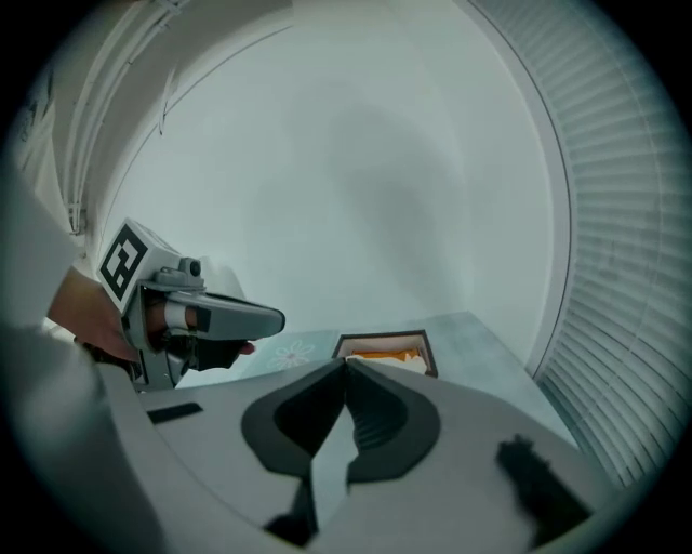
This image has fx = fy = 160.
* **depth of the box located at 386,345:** 35.2 centimeters
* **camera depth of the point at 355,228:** 48.3 centimeters
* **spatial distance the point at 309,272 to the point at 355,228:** 20.3 centimeters
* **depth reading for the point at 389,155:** 41.9 centimeters
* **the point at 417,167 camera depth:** 41.8 centimeters
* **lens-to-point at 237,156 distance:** 46.9 centimeters
